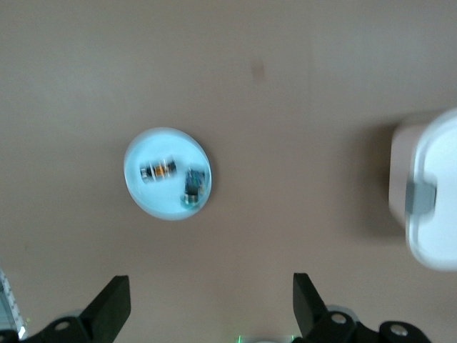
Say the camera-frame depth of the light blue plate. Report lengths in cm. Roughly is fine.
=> 61 cm.
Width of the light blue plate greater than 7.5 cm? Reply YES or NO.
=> YES.
